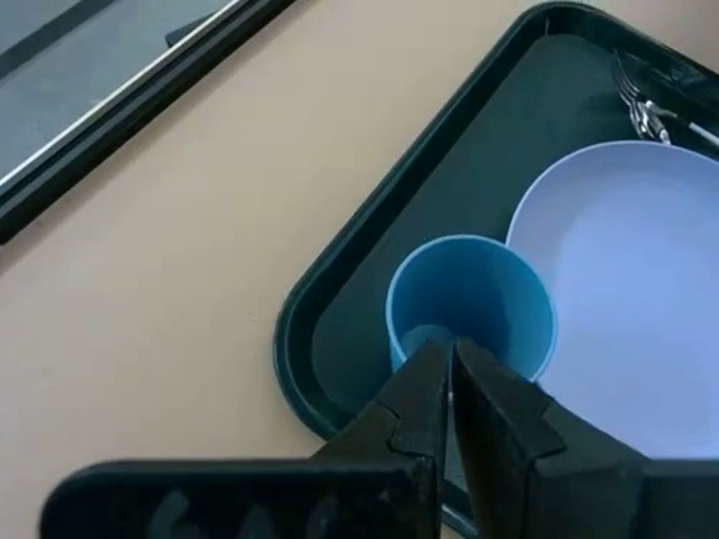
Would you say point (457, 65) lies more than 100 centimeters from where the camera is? No
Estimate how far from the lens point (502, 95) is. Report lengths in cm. 46.3
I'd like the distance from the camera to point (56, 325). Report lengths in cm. 34.6
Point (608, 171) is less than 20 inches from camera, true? Yes
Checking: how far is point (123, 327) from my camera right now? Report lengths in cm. 34.7
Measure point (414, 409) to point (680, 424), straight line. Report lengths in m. 0.360
